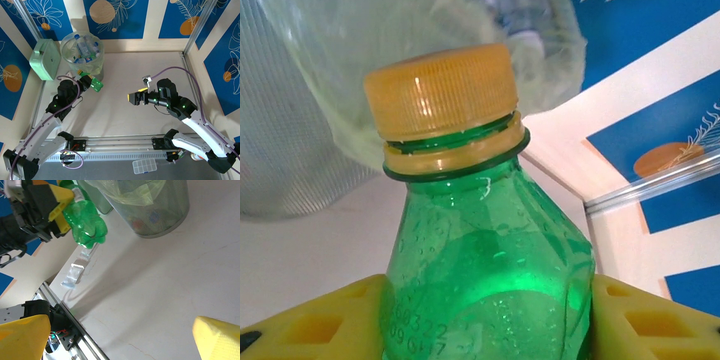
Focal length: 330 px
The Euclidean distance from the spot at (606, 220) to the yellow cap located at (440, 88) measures 96 centimeters.
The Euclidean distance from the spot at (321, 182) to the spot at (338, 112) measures 11 centimeters.
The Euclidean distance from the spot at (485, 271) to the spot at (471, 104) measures 3 centimeters.
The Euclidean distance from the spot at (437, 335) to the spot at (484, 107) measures 5 centimeters.
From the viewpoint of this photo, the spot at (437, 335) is 7 centimeters away.
